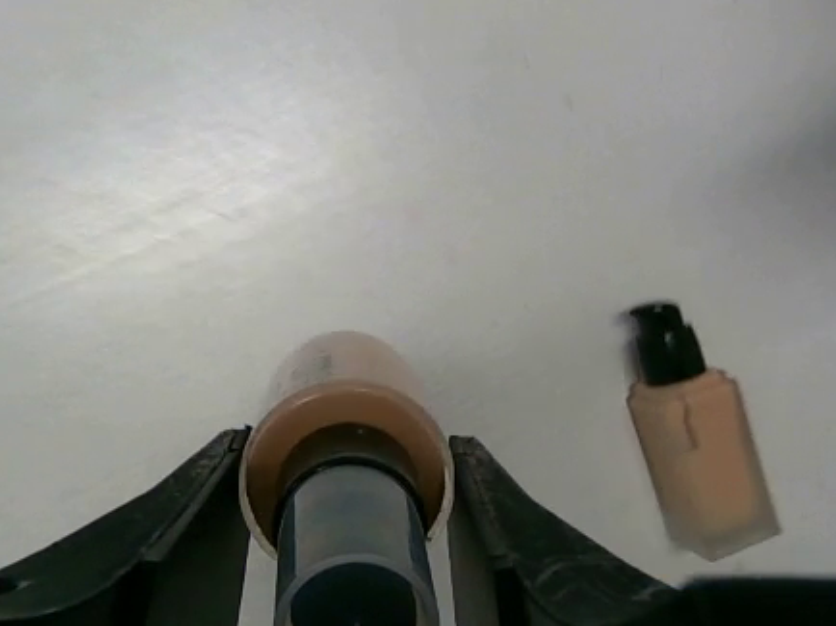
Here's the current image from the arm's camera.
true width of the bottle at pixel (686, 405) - 4.0 centimetres
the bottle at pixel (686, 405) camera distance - 28.1 centimetres
